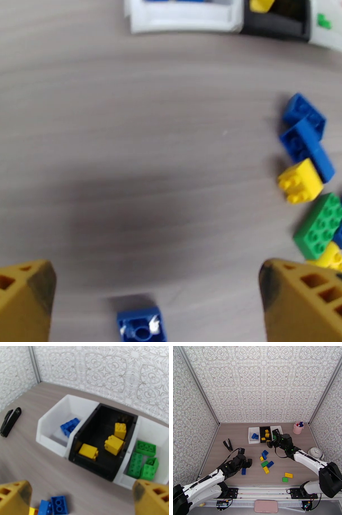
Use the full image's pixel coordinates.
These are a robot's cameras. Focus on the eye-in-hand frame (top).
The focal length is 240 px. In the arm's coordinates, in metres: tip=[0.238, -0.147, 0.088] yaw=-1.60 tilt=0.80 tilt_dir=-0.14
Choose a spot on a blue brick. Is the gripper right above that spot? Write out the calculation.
Blue brick: pixel (142, 325)
Going straight down, the gripper lands at: (142, 260)
Offset right in the image ≈ -0.003 m
Offset up in the image ≈ -0.049 m
Image right, in the arm's axes = (cos(yaw), sin(yaw)) = (cos(-1.60), sin(-1.60)) = (-0.029, -1.000)
Image up, in the arm's axes = (-sin(yaw), cos(yaw)) = (1.000, -0.029)
Move = offset right × image right + offset up × image up = -0.003 × (-0.029, -1.000) + (-0.049) × (1.000, -0.029) = (-0.049, 0.004) m
Target = tip + move = (0.238, -0.147) + (-0.049, 0.004) = (0.189, -0.143) m
Length of the move = √((-0.049)² + 0.004²) = 0.049 m
Lined up (within 0.02 m)? 0.049 ≥ 0.02, so no
